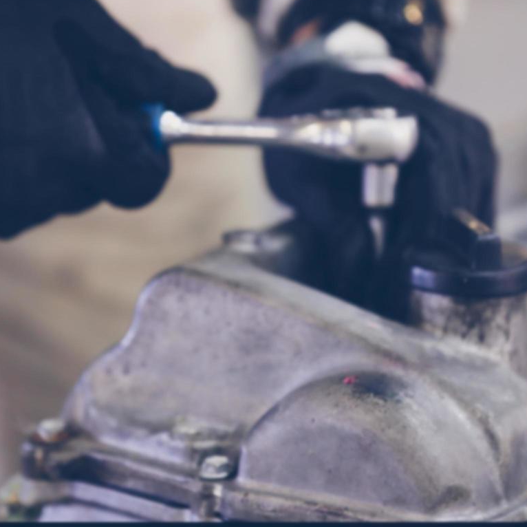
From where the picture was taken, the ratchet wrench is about 61.6cm away.
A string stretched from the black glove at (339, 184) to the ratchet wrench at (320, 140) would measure 4.9cm.
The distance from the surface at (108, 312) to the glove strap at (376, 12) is 44.2cm.
